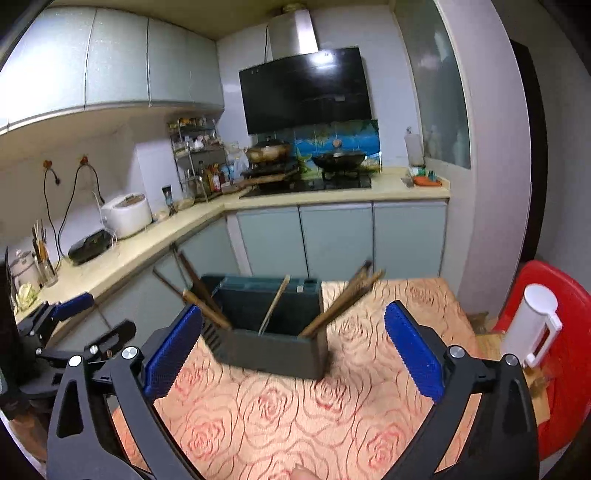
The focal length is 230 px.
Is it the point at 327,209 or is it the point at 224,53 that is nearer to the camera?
the point at 327,209

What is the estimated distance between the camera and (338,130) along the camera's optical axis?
1402 mm

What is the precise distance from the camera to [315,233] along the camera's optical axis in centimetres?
116.7

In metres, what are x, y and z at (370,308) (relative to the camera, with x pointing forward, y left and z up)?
(0.464, -0.168, -0.146)

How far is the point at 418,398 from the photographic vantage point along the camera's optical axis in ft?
0.80

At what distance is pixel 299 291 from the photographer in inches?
11.75

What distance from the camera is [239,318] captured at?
1.149 feet

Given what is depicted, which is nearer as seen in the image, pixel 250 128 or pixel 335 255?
pixel 335 255

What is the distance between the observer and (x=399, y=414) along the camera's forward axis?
23.1 centimetres

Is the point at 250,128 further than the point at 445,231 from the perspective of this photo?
Yes

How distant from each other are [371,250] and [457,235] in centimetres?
44.8

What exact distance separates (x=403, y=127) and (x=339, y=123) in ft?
1.47

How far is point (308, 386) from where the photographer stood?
1.039 ft

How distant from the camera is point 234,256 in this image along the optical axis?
136.9 centimetres

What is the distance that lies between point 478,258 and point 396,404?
76.1 cm

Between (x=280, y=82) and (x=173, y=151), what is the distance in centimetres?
85.2

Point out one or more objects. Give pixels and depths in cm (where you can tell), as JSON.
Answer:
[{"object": "dark grey utensil holder", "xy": [273, 351], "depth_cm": 30.6}, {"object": "red chair", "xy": [569, 332]}, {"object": "white kettle", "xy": [532, 325]}]

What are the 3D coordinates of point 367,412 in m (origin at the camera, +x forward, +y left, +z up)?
(0.251, -0.109, -0.249)
